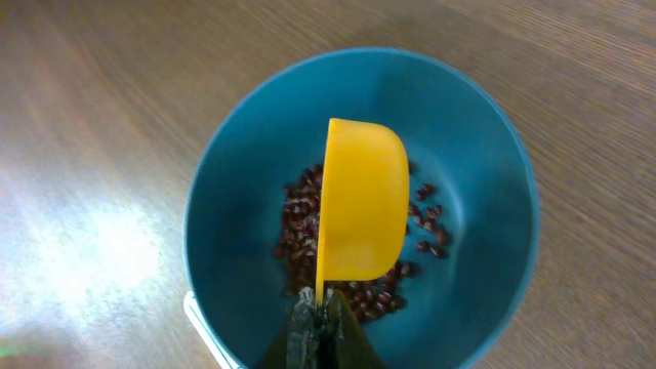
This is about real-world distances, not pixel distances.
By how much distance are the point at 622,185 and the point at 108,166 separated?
45.5cm

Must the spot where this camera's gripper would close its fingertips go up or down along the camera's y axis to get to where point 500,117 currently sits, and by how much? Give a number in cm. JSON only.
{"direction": "up", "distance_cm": 6.3}

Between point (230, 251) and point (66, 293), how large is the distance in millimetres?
250

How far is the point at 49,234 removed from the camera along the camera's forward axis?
1.185 feet

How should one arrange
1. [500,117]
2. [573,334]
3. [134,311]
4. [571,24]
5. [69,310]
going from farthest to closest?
[69,310]
[134,311]
[571,24]
[573,334]
[500,117]

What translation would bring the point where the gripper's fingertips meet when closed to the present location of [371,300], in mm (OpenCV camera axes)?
(27, 33, 99)

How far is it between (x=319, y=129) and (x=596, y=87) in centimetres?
19.6

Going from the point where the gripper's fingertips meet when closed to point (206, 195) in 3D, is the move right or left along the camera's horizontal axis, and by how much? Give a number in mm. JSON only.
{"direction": "left", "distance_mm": 68}

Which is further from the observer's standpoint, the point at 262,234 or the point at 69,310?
the point at 69,310

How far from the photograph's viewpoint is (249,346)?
158 mm

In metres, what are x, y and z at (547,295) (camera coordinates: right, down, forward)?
(0.137, 0.069, 0.203)

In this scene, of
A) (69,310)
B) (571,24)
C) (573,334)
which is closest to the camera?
(573,334)

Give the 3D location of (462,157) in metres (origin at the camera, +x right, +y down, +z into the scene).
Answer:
(0.073, -0.014, 0.177)

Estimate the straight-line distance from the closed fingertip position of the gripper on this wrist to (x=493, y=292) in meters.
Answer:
0.082

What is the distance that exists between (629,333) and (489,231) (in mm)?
112

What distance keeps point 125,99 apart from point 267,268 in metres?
0.307

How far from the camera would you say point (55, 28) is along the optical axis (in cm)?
49.3

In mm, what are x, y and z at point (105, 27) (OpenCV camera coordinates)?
(-302, -215, 452)

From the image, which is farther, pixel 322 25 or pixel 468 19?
pixel 322 25

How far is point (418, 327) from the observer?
0.176 m

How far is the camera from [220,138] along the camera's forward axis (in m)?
0.192

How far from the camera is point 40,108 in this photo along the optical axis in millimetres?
442

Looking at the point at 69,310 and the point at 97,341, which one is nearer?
the point at 97,341

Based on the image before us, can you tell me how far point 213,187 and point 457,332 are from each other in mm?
146

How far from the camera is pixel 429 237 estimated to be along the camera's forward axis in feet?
0.644

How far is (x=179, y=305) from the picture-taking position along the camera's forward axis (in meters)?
0.282

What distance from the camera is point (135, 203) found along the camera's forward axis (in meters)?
0.334
